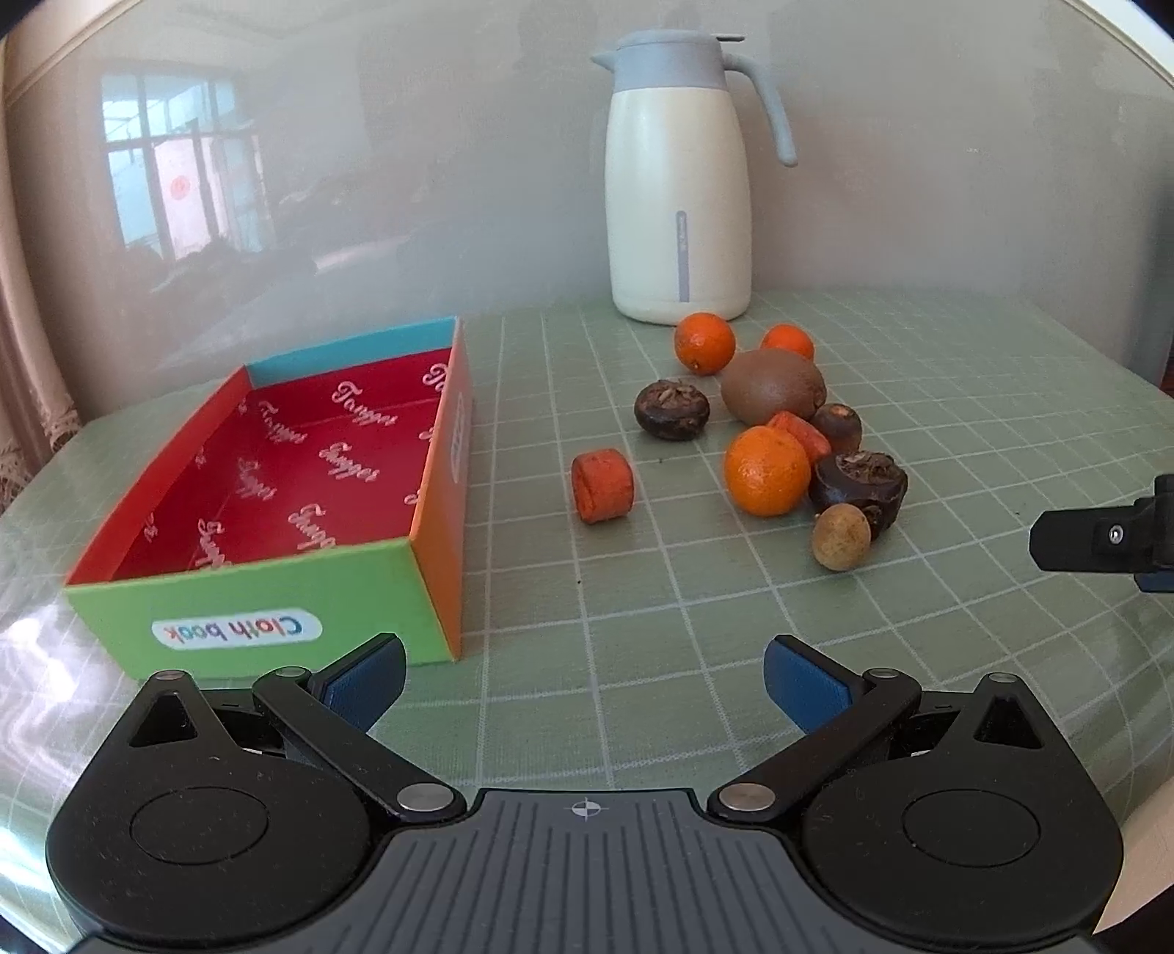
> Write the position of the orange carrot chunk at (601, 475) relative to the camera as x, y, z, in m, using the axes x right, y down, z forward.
[0.006, -0.013, 0.229]
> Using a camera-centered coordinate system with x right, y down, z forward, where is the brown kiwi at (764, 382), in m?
[0.095, -0.066, 0.277]
